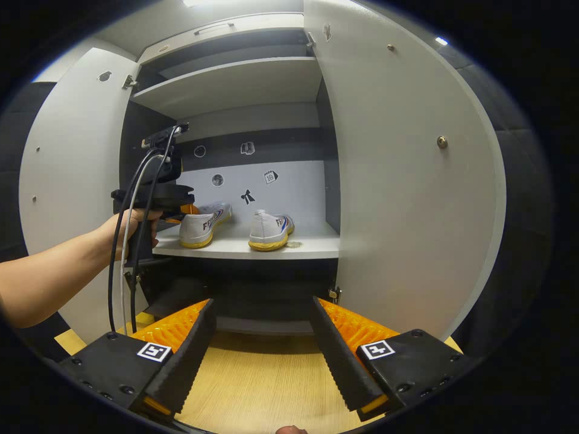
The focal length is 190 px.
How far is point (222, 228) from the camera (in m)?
0.55
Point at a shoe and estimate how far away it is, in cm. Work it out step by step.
Location: (273, 225)
Opposite edges: (251, 228), (287, 235)
Size in pixels = sqrt((287 - 251)^2 + (235 - 228)^2) = 37 px
Physical size: about 6.6 cm
Distance = focal length * physical size / size in pixels = 190 * 6.6 / 37 = 33.9 cm
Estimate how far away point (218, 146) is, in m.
0.57
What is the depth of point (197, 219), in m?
0.36
